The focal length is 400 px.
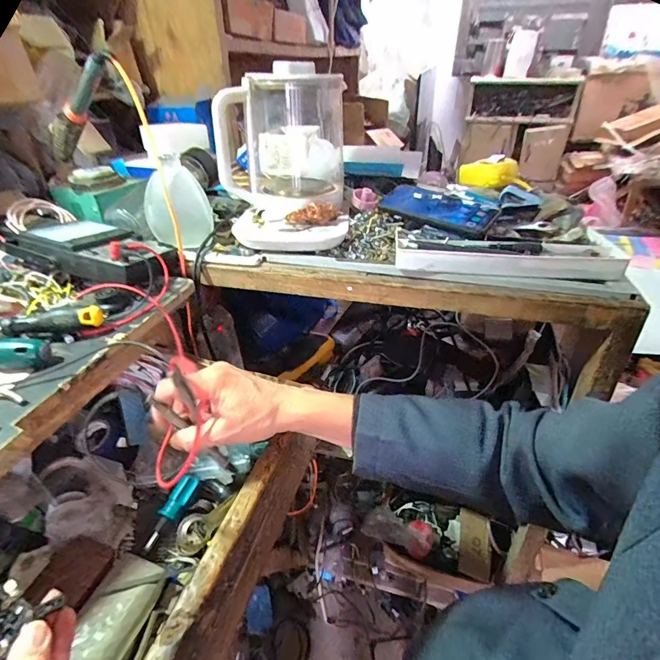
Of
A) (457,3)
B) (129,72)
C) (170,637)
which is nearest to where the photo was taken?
(170,637)

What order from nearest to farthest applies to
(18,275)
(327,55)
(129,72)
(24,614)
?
(24,614)
(18,275)
(129,72)
(327,55)

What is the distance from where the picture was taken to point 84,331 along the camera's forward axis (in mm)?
447

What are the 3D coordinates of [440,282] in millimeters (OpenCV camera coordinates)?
(139, -59, 500)

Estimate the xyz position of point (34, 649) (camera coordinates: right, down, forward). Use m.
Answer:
(-0.180, 0.194, 0.242)

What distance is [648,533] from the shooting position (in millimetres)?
219

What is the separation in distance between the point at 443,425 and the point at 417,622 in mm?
756

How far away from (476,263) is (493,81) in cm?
247.4

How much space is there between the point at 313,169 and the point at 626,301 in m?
0.51

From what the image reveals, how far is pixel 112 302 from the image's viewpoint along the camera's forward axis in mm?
491

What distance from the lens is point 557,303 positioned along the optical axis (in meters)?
0.46

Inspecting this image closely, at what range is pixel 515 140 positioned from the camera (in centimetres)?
248.1

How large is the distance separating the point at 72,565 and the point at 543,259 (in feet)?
1.99

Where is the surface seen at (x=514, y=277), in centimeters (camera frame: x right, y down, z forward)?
(22.4, -6.4, 48.2)

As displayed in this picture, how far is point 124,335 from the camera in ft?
1.48

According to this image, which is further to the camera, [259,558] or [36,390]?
[259,558]

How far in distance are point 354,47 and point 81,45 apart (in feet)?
3.36

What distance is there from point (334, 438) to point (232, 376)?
12.1 cm

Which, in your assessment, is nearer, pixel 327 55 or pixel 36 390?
pixel 36 390

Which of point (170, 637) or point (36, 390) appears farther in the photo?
point (36, 390)

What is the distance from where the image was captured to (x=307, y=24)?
1269mm

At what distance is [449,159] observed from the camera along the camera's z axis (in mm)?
2563

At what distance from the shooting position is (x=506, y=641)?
1.269 feet
